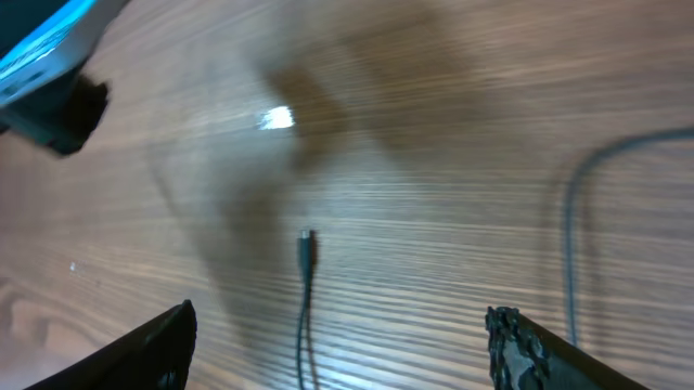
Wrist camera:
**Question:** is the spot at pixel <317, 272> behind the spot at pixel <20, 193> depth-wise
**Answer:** no

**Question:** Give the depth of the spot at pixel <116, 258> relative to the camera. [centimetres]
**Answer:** 40.6 cm

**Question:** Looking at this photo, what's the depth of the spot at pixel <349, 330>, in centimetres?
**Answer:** 25.2 cm

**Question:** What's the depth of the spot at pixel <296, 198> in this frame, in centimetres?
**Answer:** 28.3 cm

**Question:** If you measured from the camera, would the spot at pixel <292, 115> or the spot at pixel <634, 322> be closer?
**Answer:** the spot at pixel <634, 322>

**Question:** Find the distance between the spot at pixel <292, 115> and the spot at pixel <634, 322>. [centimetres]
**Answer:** 25.6 cm

